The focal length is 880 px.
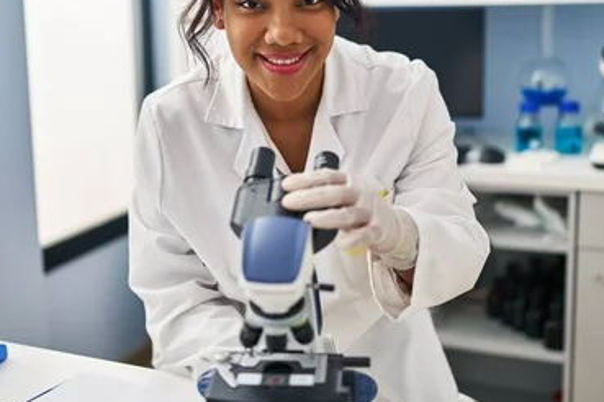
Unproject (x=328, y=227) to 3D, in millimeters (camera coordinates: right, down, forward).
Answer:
(29, 29, 977)

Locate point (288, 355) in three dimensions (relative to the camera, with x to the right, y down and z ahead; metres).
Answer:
(-0.01, 0.16, 0.93)

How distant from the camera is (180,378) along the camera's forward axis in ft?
4.28

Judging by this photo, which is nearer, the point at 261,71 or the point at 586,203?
the point at 261,71

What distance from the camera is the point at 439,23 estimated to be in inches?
111

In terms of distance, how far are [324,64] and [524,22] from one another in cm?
161

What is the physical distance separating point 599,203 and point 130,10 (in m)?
1.76

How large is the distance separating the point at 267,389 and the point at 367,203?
0.28 meters

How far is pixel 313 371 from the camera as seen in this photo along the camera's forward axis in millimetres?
909

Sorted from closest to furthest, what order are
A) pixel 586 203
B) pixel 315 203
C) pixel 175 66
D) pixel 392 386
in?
pixel 315 203 → pixel 392 386 → pixel 586 203 → pixel 175 66

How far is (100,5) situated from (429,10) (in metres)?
1.14

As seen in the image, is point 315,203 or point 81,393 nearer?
point 315,203

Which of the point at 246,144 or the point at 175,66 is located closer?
the point at 246,144

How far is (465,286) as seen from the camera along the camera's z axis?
1293 millimetres

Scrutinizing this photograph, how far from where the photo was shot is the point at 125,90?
10.6 ft

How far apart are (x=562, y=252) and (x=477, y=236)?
54.7 inches

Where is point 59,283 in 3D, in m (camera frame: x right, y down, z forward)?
(-0.77, 0.26, 2.77)

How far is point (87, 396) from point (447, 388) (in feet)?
2.07

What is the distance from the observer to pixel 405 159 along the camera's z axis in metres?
1.46

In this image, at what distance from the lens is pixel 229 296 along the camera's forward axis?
142 centimetres

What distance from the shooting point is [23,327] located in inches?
98.3

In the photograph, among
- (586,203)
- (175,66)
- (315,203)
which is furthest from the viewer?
(175,66)

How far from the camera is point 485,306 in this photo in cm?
288
